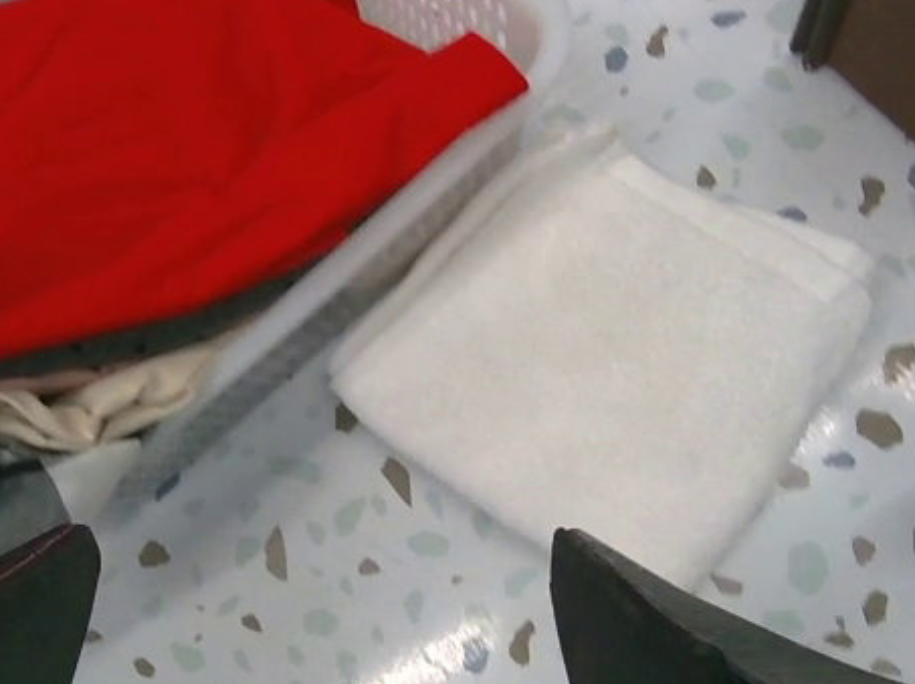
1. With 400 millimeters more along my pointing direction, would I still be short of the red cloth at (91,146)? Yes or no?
no
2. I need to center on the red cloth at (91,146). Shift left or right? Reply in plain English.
Left, no doubt.
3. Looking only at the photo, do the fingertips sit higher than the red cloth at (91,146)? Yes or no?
No.
